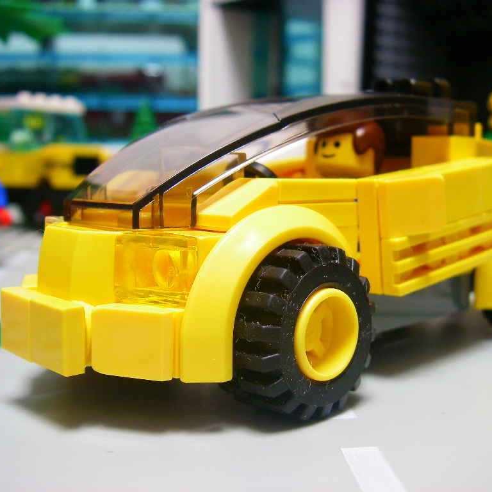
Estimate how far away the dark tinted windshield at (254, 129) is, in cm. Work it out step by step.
Edge pixels: (65, 219), (436, 96)
Actual size ≈ 6.2 cm
Size in pixels = √((436 - 65)² + (219 - 96)²) = 391 px
Focal length ≈ 720 px
Distance = focal length · actual size / size in pixels = 720 · 6.2 / 391 = 11.4 cm
